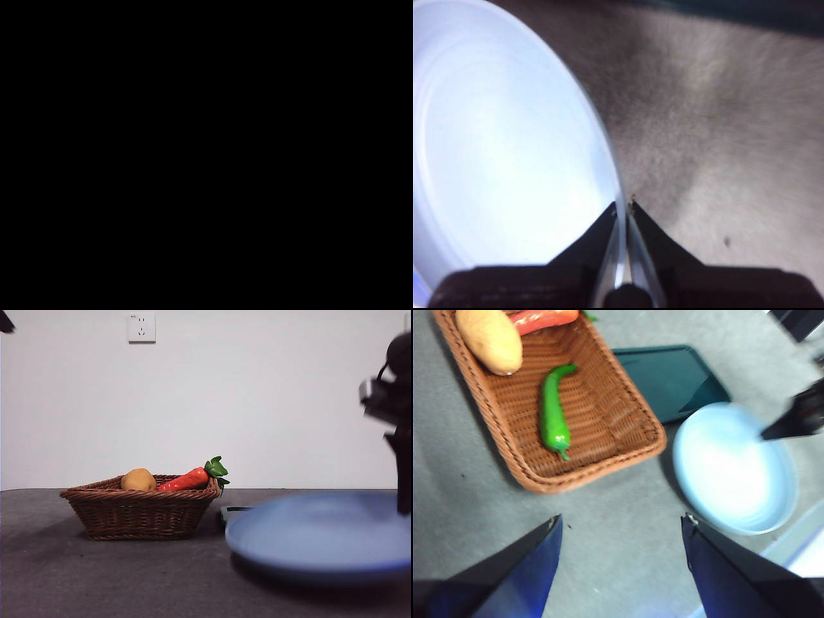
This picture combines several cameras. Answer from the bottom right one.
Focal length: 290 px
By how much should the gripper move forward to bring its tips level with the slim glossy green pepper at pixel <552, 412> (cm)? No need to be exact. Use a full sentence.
The along-axis distance from the fingertips to the slim glossy green pepper at pixel <552, 412> works out to 23 centimeters.
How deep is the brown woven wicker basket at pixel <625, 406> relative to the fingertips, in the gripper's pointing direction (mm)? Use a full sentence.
The fingertips would come level with the brown woven wicker basket at pixel <625, 406> after a forward move of 278 millimeters.
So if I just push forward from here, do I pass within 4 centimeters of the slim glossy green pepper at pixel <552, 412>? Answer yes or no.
no
